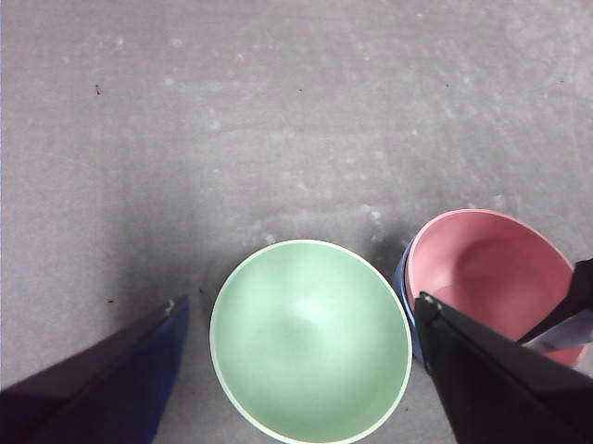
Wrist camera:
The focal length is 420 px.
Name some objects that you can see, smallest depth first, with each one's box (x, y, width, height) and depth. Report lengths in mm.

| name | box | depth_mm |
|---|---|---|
| blue bowl | [392, 239, 32, 125] | 361 |
| green bowl | [210, 240, 201, 204] | 370 |
| pink bowl | [405, 209, 181, 157] | 414 |

